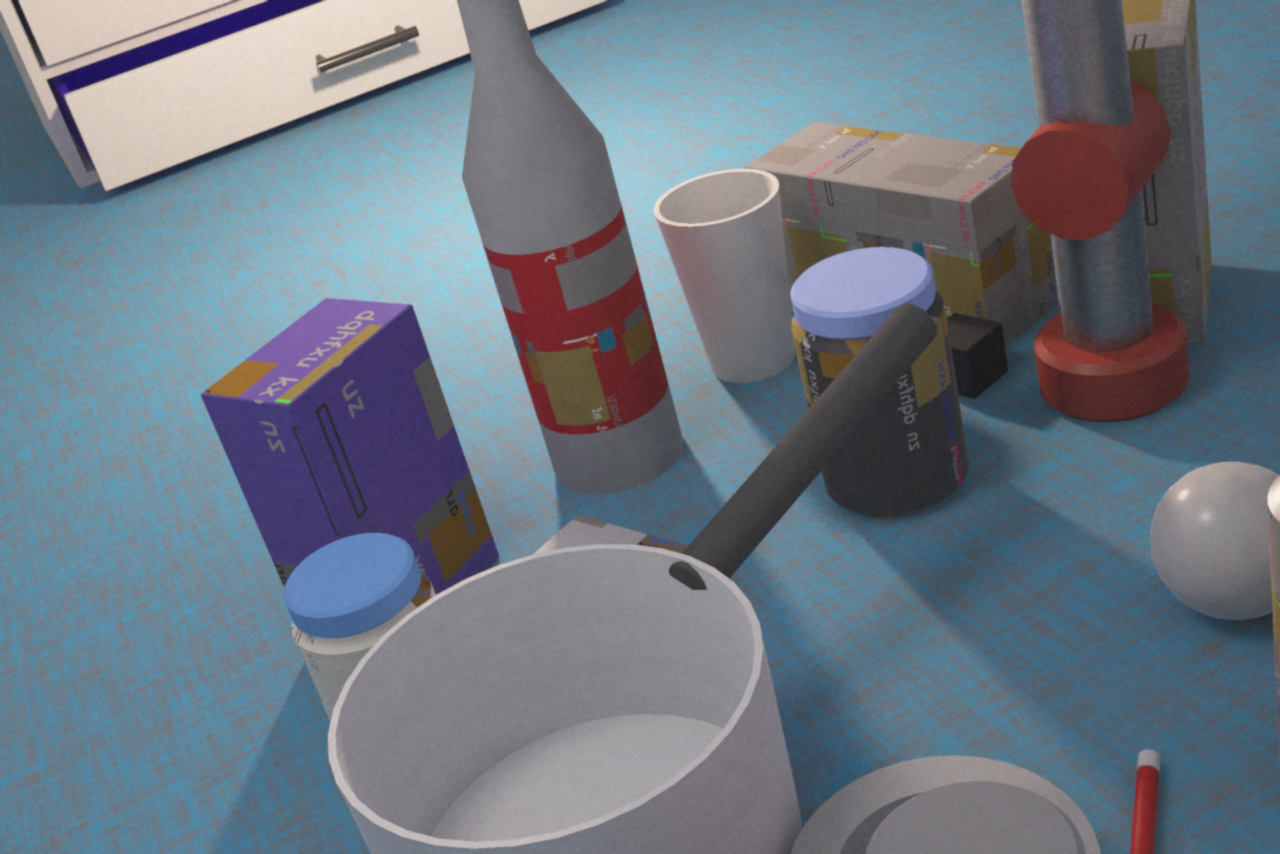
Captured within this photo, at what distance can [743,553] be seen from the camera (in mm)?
669

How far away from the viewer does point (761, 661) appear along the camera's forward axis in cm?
59.6

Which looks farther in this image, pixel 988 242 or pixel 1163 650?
pixel 988 242

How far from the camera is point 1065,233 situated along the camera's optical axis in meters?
0.795

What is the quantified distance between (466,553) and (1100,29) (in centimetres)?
40.3

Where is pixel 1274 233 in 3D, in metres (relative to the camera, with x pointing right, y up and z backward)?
(0.378, 0.115, -0.967)

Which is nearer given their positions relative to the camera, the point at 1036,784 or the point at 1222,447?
the point at 1036,784

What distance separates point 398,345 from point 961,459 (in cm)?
28.5

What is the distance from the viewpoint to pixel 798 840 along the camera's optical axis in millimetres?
613

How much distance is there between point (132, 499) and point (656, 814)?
1.893 ft

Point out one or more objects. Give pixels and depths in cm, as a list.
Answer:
- box (351, 442): 76.3 cm
- cube (976, 353): 87.9 cm

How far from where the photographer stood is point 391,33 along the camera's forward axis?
158.6 centimetres

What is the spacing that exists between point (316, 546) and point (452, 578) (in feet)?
0.274

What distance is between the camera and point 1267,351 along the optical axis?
0.862 metres

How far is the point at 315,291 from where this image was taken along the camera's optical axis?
123.6 cm

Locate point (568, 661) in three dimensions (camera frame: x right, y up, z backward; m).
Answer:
(-0.031, -0.103, -0.714)

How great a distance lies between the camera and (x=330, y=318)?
797 mm
